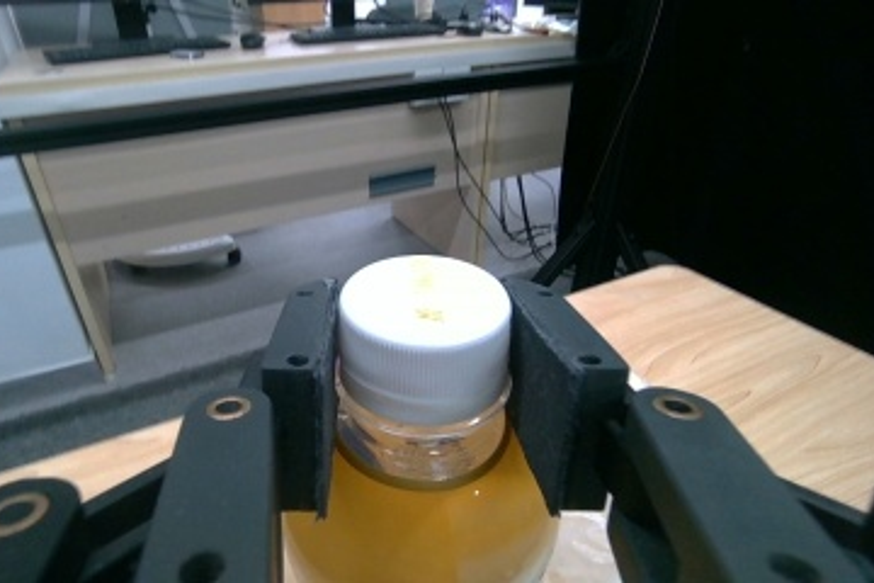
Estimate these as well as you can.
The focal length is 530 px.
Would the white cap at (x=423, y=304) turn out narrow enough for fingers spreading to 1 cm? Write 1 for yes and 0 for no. 0
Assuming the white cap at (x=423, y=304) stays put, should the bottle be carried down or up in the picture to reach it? Up.
